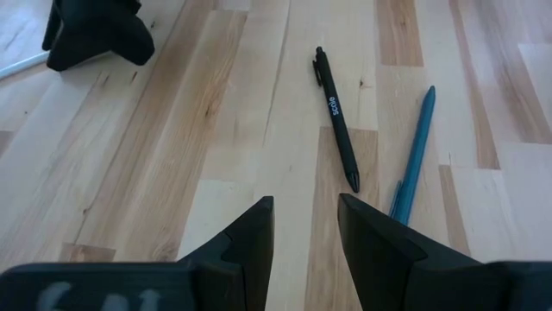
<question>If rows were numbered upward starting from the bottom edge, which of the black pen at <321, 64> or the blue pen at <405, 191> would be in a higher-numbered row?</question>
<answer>the black pen</answer>
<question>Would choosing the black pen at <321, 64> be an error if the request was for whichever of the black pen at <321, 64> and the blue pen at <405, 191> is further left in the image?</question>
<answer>no</answer>
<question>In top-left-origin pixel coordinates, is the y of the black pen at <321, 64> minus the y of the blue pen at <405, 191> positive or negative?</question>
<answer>negative</answer>
